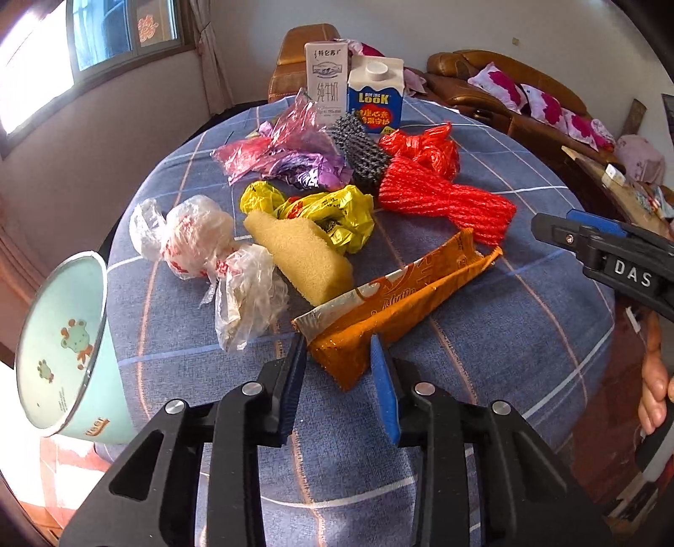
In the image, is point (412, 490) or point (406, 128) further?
point (406, 128)

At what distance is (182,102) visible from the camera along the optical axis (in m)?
1.410

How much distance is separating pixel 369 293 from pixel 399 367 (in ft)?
0.172

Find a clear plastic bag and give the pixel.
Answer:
[210, 256]

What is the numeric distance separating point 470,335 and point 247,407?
12.6cm

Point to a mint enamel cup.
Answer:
(63, 349)

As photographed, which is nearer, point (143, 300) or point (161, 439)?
point (161, 439)

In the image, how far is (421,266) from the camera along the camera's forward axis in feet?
0.494

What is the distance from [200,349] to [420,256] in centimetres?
15.8

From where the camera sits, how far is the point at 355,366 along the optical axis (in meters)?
0.120

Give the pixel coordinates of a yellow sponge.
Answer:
(301, 254)

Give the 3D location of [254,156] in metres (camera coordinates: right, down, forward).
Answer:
(-0.077, -0.112, 0.214)

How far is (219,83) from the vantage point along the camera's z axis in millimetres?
1673

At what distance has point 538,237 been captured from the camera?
0.135 metres

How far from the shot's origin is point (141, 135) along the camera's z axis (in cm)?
109.5

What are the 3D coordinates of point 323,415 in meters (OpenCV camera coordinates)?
(-0.007, 0.065, 0.109)

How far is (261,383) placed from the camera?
0.079 m

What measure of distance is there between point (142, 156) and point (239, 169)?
1.604m

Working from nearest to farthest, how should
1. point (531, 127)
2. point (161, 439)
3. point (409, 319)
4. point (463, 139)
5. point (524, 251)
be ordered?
1. point (161, 439)
2. point (409, 319)
3. point (524, 251)
4. point (463, 139)
5. point (531, 127)

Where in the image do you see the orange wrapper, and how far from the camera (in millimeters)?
(396, 307), 134 millimeters

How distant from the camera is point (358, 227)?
16.6 cm
